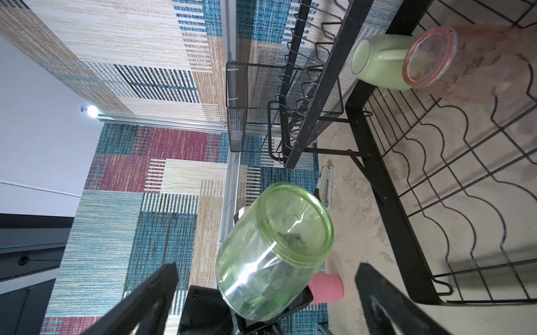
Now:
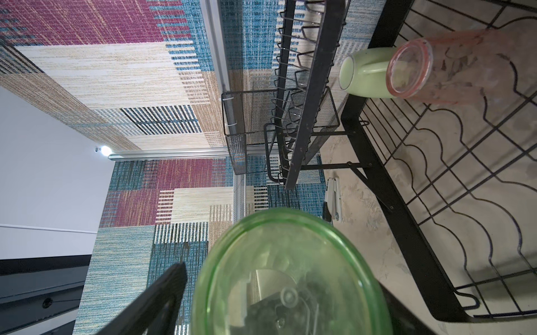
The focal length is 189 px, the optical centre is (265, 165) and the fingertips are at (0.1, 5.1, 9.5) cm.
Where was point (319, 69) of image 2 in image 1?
[344, 40]
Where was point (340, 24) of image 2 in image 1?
out of view
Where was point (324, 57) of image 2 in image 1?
[352, 28]
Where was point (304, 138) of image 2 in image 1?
[315, 115]
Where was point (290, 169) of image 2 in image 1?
[294, 147]
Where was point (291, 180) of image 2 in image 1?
[292, 159]
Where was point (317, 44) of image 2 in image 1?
[348, 11]
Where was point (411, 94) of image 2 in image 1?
[427, 84]
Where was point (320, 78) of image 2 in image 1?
[344, 51]
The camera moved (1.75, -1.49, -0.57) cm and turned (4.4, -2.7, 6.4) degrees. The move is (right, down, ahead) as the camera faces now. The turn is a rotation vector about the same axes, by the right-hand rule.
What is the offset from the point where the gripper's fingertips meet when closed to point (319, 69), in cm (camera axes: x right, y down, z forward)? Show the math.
Match in image 1: (344, 40)
Lens distortion: small
Without the rotation = (344, 40) rotated by (-4.4, 2.7, -6.4) degrees = (337, 50)
Parallax in y = 50 - 69 = -19 px
Pixels from centre = 50 - 165 = -115 px
Depth = (focal length × move down - pixels from centre × move ahead) / parallax = (189 × (-1.49) - (-115) × (-0.57)) / (-19) = (-281.61 - 65.55) / (-19) = -347.16 / (-19) = 18.3 cm
Right of the camera ≈ 5.2 cm
Down from the camera ≈ -8.8 cm
Offset = (right, down, depth) - fingertips = (5.2, -8.8, 18.3) - (0.1, 5.1, 9.5) = (5.1, -13.9, 8.8) cm
Is that point where the fingertips would close? no
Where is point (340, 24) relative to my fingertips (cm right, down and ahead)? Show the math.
Match in image 1: out of view, so can't triangulate
Estimated depth ≈ 16.1 cm
Right of the camera ≈ 6.4 cm
Down from the camera ≈ -11.2 cm
Offset = (right, down, depth) - fingertips = (6.4, -11.2, 16.1) - (0.1, 5.1, 9.5) = (6.3, -16.3, 6.6) cm
Is that point where the fingertips would close? no
